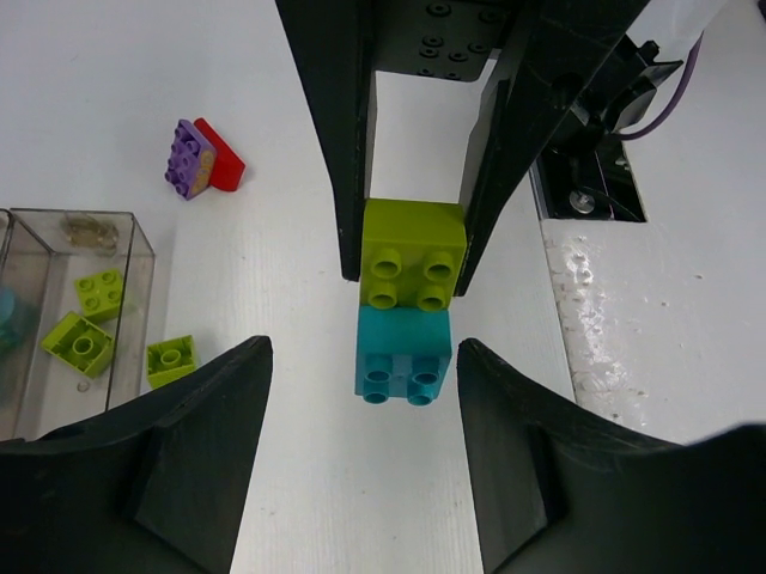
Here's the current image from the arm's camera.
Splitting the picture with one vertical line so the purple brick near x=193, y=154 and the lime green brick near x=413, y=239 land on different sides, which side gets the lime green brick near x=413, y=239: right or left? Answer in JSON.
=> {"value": "right"}
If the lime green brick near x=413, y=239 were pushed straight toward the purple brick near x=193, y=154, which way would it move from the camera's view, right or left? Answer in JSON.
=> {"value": "left"}
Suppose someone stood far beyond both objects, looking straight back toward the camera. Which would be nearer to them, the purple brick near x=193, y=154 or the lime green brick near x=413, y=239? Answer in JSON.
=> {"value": "the purple brick"}
